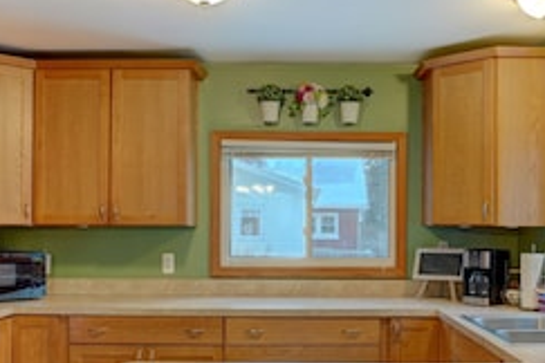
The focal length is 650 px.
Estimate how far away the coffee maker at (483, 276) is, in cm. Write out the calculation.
Edge pixels: (486, 248), (486, 305)
True size ≈ 30.6 cm
Size in pixels = 305 - 248 = 57 px
Depth = focal length * true size / size in pixels = 650 * 30.6 / 57 = 348.9 cm
